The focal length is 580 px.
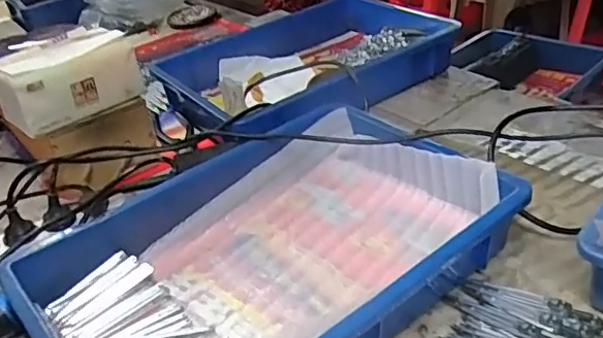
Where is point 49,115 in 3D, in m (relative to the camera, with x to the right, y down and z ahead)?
(-0.292, -0.061, 0.665)

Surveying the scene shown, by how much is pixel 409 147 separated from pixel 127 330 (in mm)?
343

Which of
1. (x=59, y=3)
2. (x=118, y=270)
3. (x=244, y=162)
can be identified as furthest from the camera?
(x=59, y=3)

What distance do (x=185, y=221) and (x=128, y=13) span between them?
72.4 centimetres

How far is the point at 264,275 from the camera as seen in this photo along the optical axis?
575 mm

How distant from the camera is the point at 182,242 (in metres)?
0.617

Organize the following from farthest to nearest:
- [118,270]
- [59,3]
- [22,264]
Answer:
[59,3] → [118,270] → [22,264]

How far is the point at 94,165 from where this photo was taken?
0.718 m

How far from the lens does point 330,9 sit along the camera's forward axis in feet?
3.345

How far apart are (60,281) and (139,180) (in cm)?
17.2

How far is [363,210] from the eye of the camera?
0.648 m

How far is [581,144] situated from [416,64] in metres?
0.264

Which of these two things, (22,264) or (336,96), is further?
(336,96)

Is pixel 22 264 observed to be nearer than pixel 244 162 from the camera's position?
Yes

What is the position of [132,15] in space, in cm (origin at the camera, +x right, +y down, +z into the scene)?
(-35.2, -32.0, 119.9)

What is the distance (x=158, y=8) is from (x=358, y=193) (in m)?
0.780

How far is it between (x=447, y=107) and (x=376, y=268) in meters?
0.346

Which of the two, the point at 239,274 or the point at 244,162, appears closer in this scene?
the point at 239,274

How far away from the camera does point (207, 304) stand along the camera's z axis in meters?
0.552

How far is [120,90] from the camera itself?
2.307ft

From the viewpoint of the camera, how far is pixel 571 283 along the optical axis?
539 mm

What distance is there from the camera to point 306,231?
62.4 cm

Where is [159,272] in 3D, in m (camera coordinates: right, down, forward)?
(-0.144, 0.105, 0.585)
